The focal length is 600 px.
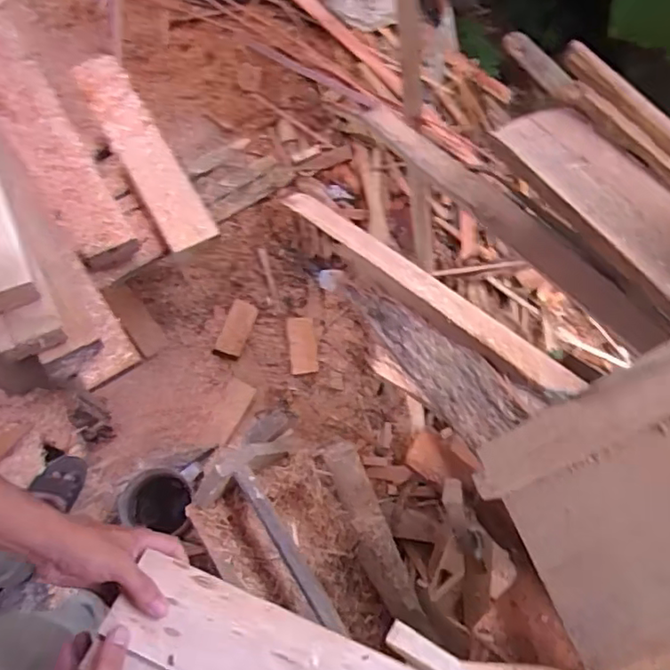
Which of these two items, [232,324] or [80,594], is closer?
[80,594]

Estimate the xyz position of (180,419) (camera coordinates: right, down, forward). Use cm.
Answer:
(-50.0, 27.5, 194.6)

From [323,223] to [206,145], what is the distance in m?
1.571

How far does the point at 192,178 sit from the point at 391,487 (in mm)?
1263

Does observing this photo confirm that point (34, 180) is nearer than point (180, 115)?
Yes

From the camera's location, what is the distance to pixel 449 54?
8.446ft

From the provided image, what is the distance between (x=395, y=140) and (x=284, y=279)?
48.43 inches

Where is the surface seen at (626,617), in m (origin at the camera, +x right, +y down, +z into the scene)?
(0.301, 0.292, 0.620)

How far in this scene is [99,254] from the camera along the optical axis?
1.421 m

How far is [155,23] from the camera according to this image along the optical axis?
251.1cm

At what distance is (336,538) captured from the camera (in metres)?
1.089

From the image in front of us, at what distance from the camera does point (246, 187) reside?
1.657m

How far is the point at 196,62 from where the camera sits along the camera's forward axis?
246.2 centimetres

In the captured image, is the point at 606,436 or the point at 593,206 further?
the point at 593,206

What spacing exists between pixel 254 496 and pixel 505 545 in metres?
0.441

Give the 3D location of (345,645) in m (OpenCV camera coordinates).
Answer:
(0.009, 0.275, 0.530)

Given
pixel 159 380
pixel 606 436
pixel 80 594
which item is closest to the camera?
pixel 606 436

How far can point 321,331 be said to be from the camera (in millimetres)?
2164

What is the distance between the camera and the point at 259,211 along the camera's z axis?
2197mm

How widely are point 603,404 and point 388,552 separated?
2.782ft

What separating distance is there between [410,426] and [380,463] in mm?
178

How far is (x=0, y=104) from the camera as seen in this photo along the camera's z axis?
1.523 m

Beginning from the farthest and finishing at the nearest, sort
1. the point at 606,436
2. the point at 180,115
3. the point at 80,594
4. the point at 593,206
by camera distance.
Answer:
the point at 180,115
the point at 80,594
the point at 593,206
the point at 606,436
